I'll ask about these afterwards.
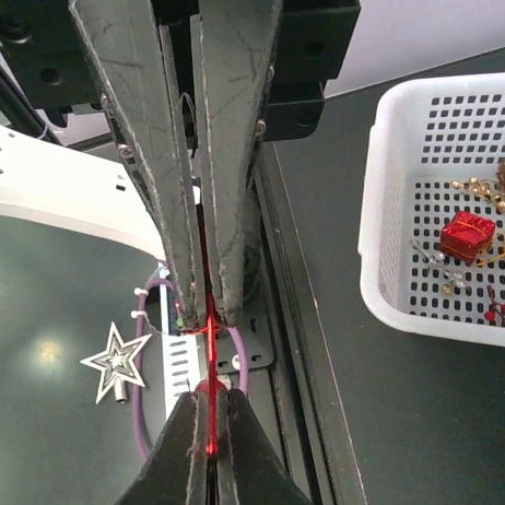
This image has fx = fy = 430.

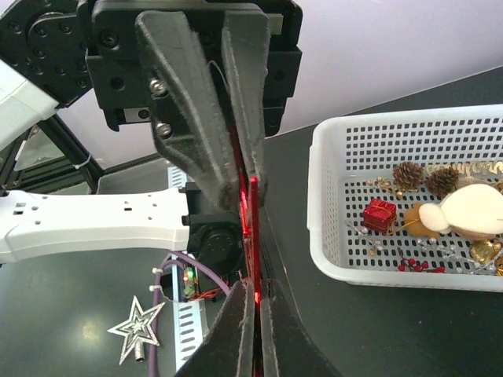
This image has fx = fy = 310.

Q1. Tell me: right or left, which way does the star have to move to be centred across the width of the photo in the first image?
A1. right

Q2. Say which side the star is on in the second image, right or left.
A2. left

